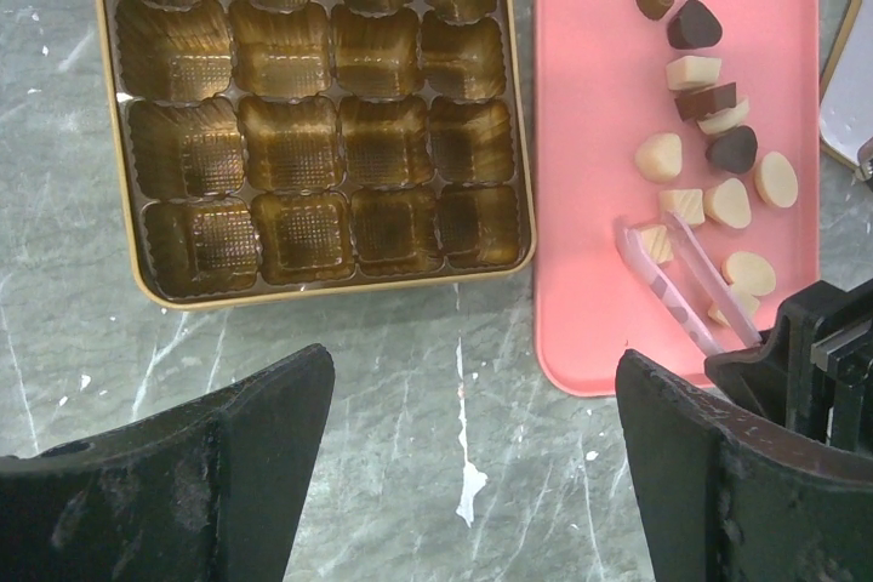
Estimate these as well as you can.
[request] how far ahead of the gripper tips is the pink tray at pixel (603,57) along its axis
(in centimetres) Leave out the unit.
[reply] 25.3
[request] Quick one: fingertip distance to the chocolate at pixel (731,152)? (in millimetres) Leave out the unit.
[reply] 281
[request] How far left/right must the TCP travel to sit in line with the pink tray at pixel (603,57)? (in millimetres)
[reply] 75 to the right
